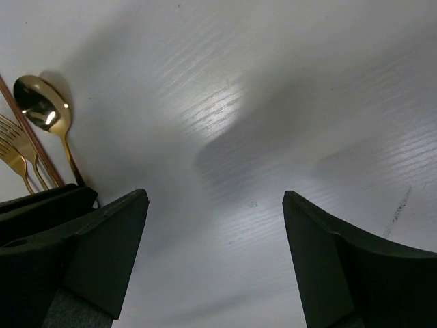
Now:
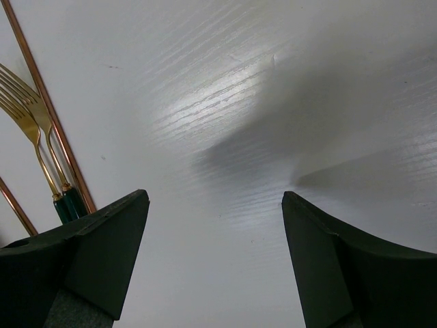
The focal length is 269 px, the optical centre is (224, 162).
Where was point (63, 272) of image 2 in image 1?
on the gripper
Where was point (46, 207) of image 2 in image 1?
hidden
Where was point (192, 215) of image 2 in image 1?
[176, 218]
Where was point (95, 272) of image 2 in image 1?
on the gripper
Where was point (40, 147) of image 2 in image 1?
[28, 178]
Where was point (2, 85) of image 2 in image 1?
out of view
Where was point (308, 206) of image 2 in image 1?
on the gripper
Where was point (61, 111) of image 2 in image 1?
[44, 139]
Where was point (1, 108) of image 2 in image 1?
out of view
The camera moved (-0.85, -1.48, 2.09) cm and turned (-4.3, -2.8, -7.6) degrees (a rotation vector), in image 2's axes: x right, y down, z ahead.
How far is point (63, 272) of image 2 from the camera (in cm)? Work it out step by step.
Same point in image 1: it moves with the camera, so can't triangulate
Depth ≈ 7.3 cm
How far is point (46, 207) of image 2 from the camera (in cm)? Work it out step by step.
Same point in image 1: hidden, so can't triangulate
Depth ≈ 26.5 cm
